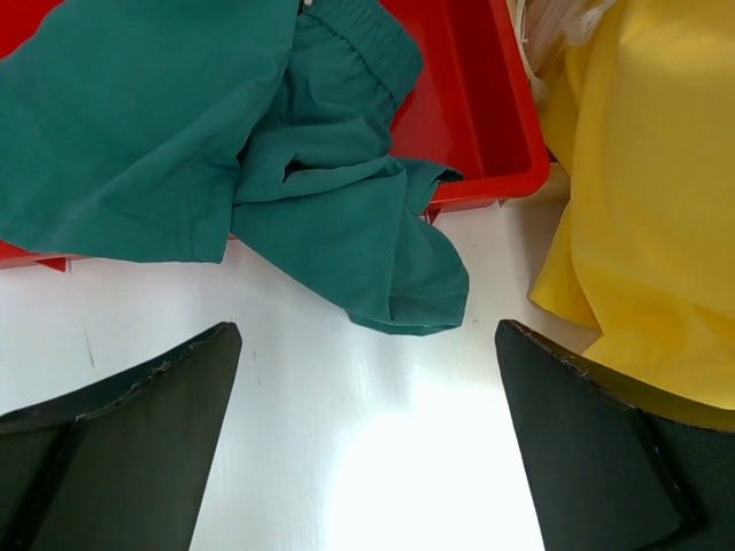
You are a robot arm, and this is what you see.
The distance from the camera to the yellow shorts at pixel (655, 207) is 249mm.
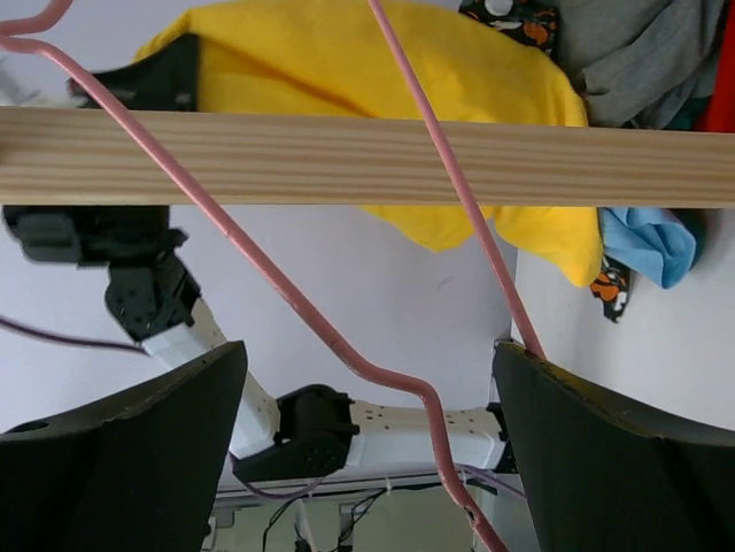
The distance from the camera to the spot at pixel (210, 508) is 113mm.
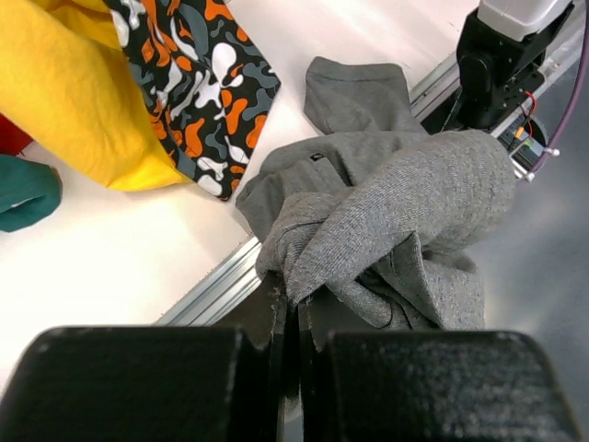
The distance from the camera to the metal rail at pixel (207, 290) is 411mm.
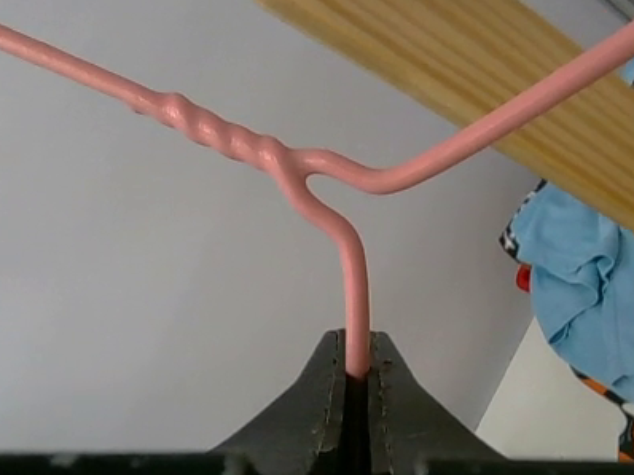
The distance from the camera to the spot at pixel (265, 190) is 727mm.
